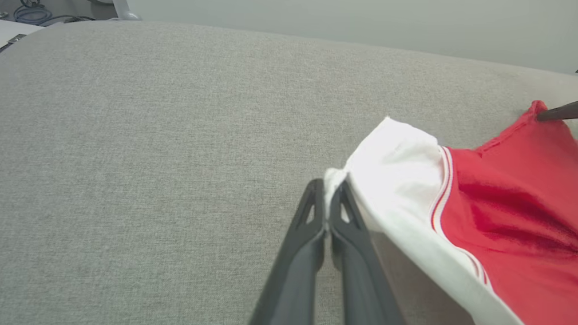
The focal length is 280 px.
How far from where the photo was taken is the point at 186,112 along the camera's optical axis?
284 millimetres

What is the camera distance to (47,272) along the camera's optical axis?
191 mm

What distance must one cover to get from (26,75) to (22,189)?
0.540ft

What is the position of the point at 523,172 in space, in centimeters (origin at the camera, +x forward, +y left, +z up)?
(26.8, -24.8, -1.0)

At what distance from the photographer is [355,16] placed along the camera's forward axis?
1.997 ft

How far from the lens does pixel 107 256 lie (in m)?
0.201

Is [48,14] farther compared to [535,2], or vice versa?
[48,14]

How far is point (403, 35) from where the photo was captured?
0.633 meters

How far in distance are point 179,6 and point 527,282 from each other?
0.734 metres

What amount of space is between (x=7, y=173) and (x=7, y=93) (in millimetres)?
117

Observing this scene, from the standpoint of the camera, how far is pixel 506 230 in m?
0.214

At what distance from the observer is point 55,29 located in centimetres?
39.2

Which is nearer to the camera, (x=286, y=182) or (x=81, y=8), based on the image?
(x=286, y=182)

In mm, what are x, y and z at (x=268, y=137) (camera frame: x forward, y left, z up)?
(272, 19, 24)

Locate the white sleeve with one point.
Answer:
(396,167)

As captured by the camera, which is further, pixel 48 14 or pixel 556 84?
pixel 48 14

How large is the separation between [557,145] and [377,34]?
448 mm

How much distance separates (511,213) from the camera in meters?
0.220
